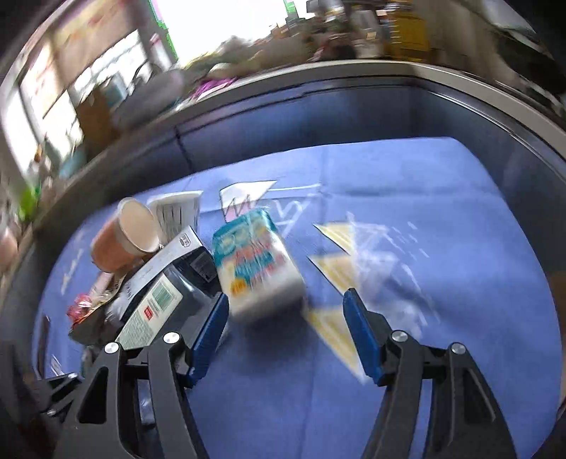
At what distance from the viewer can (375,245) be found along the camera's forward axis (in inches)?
6.89

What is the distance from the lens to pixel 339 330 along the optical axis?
0.147m

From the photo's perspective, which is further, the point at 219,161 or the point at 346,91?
the point at 219,161

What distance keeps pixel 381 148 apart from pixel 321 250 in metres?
0.200

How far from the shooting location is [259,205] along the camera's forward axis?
247mm

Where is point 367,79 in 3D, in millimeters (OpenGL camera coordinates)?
(235, 460, -459)

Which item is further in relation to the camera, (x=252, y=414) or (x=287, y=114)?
(x=287, y=114)

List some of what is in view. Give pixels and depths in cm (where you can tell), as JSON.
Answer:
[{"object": "orange cup", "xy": [124, 240], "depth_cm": 17.5}, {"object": "crumpled clear plastic film", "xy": [382, 261]}]

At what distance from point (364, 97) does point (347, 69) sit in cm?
10.2

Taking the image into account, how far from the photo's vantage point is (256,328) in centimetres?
16.7

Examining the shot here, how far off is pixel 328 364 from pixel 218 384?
0.292ft

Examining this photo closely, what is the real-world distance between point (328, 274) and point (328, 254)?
0.018 meters

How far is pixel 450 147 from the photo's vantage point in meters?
0.234

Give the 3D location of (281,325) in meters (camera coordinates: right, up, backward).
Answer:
(-0.003, -0.067, -0.164)

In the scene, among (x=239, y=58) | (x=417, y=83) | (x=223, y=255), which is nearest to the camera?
(x=223, y=255)

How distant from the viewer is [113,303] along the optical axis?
0.158m

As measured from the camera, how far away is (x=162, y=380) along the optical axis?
4.9 centimetres

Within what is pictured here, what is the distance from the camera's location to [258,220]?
18.2 cm
